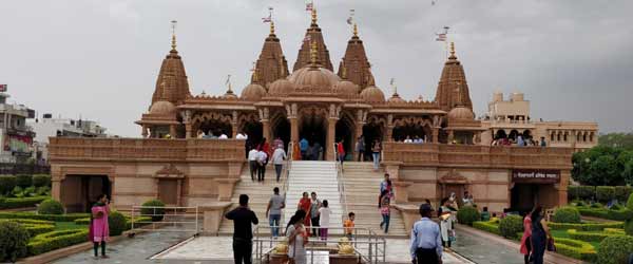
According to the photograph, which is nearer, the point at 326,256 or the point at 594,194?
the point at 326,256

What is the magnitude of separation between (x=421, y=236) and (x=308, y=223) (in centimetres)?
770

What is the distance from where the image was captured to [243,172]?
1003 inches

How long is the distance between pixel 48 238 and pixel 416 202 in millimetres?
15419

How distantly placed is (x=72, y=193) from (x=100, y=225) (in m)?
14.7

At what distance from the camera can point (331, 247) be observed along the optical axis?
47.5 feet

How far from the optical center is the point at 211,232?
19.4 m

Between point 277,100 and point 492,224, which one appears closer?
point 492,224

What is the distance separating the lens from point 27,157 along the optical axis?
7112cm

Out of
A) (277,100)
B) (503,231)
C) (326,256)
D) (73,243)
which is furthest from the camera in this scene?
(277,100)

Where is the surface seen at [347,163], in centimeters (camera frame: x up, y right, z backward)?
(-128, 128, -2670)

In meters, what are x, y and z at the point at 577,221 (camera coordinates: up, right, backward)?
(-3.29, 9.63, -24.00)

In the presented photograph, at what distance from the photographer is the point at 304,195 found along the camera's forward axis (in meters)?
16.7

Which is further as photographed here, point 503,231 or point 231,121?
point 231,121

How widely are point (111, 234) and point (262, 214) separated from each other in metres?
4.82

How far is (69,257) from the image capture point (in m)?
15.0

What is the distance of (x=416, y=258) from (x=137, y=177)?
1951 centimetres

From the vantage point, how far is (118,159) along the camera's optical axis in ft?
88.8

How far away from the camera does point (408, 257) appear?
15422 millimetres

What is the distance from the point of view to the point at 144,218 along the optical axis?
21750 mm

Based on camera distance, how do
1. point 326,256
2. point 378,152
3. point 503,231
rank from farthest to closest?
1. point 378,152
2. point 503,231
3. point 326,256

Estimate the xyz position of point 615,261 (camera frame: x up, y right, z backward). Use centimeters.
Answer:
(-257, 594, -1292)

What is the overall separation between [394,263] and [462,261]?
6.13ft
